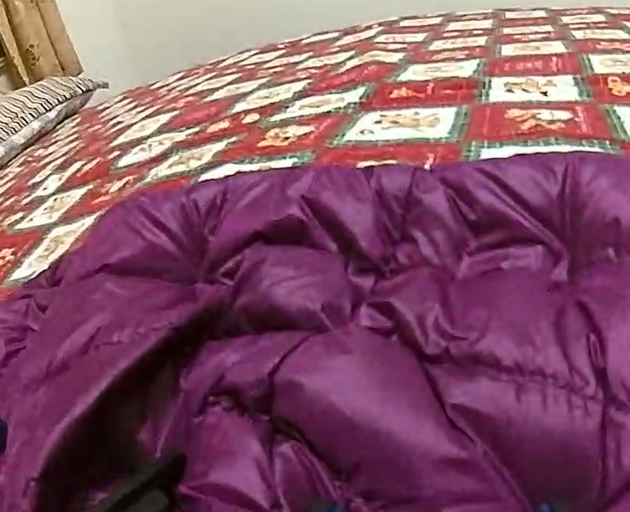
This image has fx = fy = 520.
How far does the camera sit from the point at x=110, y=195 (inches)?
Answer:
The depth is 17.8 in.
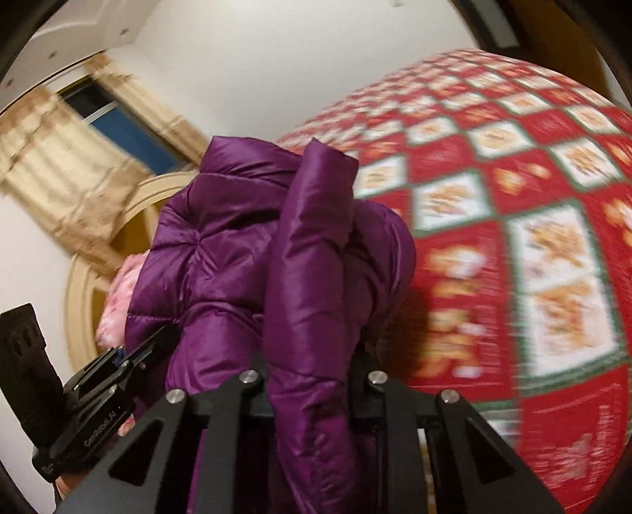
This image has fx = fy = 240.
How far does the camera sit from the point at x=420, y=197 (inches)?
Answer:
The depth is 9.8 in.
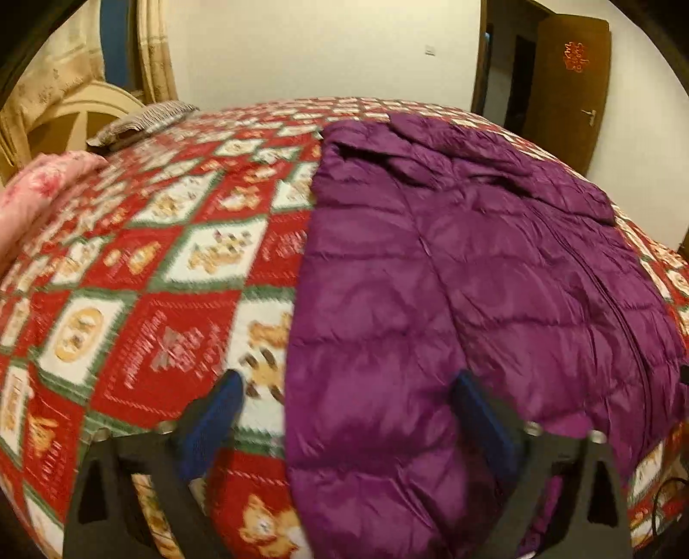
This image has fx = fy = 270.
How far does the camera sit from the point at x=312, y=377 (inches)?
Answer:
The depth is 4.2 in.
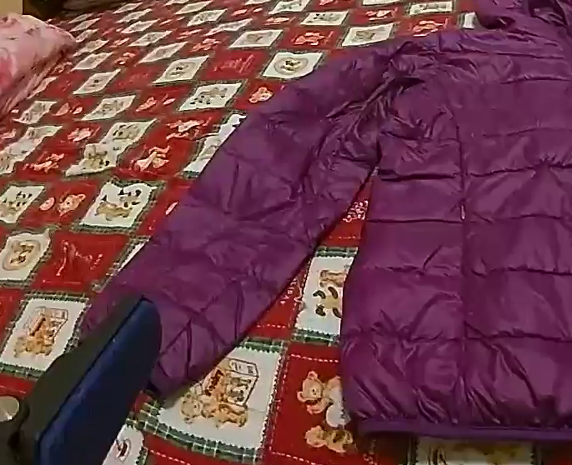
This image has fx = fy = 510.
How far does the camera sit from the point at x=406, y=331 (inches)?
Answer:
The depth is 13.0 in.
